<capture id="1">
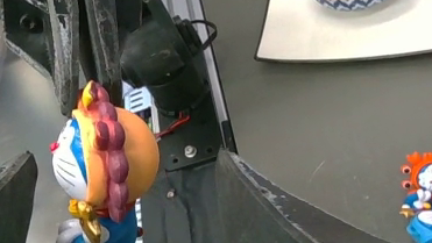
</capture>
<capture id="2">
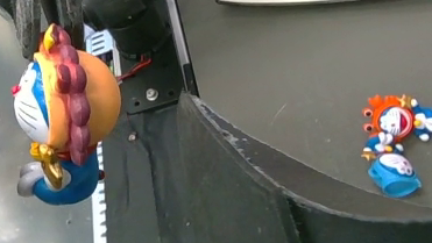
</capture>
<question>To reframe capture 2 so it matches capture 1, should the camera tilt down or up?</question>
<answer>Up.</answer>
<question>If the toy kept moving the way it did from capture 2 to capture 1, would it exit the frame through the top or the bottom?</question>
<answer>The bottom.</answer>
